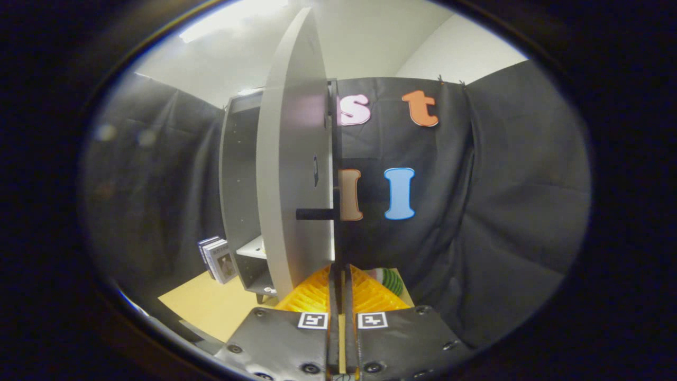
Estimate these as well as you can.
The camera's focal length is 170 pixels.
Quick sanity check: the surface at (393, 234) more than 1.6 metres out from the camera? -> nope
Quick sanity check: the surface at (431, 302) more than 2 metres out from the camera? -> nope
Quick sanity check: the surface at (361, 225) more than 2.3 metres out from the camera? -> nope
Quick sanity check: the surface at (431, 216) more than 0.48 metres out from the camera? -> yep
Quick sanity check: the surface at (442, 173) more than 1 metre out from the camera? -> nope
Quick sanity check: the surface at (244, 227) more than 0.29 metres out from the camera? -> yep
